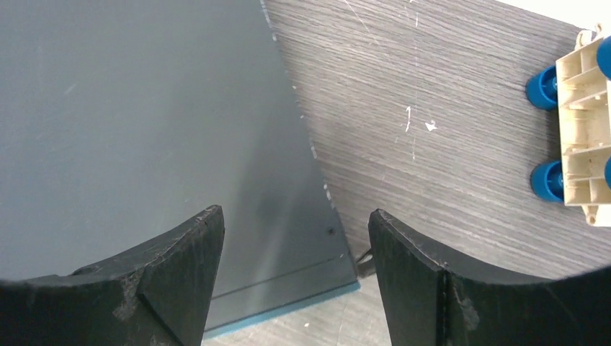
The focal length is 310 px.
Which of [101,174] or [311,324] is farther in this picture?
[311,324]

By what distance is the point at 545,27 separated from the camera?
22.0 centimetres

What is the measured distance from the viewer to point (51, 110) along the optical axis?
0.187 meters

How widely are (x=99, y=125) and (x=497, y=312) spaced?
21.0 cm

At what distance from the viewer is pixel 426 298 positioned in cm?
8.1

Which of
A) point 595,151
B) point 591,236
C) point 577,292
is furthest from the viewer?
point 591,236

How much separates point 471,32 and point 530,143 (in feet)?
0.291

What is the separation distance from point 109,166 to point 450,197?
8.54 inches

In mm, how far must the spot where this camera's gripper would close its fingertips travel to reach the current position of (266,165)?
41

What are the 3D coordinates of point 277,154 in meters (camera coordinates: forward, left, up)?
(0.177, 0.014, 0.013)

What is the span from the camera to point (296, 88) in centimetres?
22.4

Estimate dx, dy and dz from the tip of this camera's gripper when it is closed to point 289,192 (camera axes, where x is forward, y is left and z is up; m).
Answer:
(0.025, 0.004, 0.010)

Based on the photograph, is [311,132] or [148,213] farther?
[311,132]

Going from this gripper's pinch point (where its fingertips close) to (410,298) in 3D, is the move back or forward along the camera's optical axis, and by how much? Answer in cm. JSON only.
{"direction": "back", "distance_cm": 5.5}

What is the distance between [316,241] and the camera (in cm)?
17.1

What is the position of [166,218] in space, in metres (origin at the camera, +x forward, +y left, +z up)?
(0.177, 0.077, -0.023)

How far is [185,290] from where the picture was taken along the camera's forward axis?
3.97 inches

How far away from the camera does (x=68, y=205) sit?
18.0 centimetres

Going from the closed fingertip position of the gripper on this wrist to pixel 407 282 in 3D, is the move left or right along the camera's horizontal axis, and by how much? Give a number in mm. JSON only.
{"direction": "right", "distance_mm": 36}

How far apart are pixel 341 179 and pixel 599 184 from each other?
0.147 metres

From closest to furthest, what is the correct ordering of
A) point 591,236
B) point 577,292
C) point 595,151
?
point 577,292, point 595,151, point 591,236

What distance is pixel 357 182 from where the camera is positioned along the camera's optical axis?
0.215 meters

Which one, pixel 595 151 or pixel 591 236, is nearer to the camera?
pixel 595 151

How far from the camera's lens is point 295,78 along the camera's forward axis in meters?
0.224

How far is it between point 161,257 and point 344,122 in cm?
16.3

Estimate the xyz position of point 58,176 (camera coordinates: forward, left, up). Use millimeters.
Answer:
(182, 144, 0)

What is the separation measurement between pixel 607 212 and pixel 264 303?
0.197m
